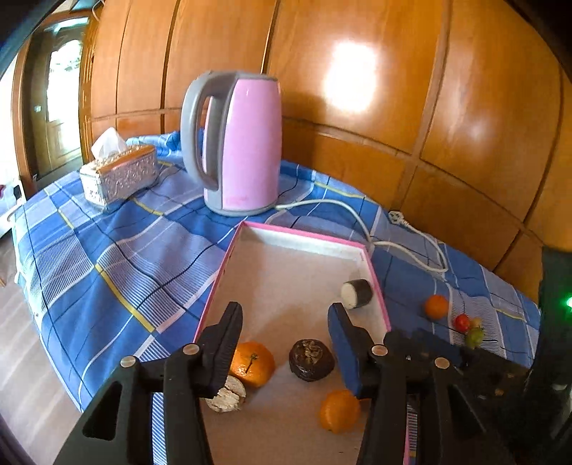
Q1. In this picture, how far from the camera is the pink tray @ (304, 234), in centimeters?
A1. 30.8

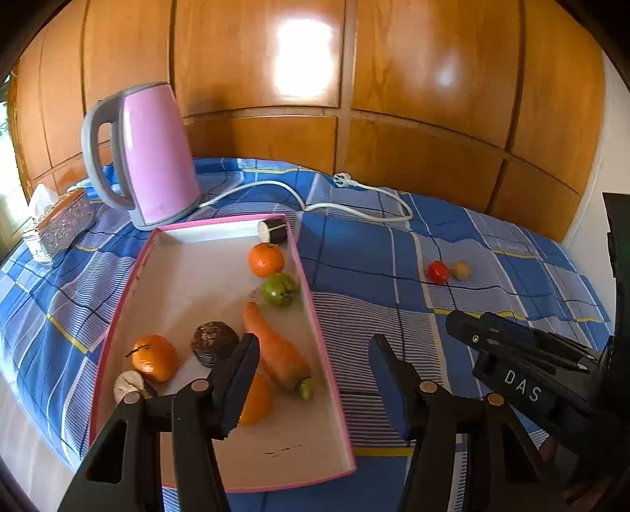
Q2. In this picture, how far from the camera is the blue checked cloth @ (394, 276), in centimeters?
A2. 28.0

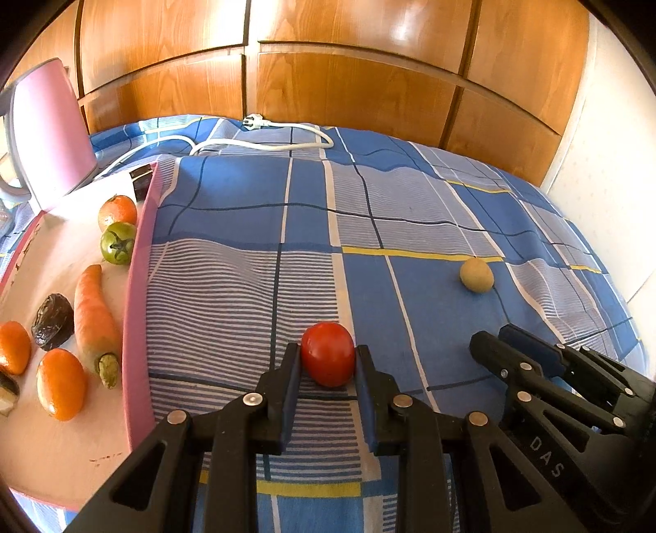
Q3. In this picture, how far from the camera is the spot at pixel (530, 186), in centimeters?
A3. 40.1

